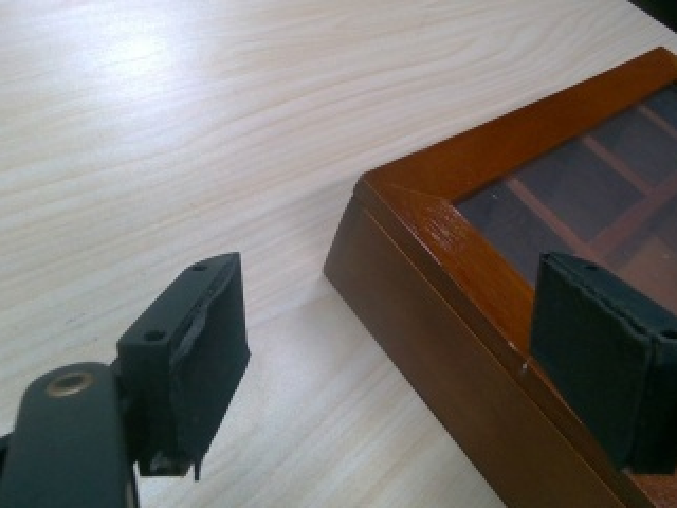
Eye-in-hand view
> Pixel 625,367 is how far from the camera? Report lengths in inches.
2.7 in
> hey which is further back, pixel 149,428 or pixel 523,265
pixel 523,265
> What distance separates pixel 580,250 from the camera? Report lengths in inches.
7.0 in
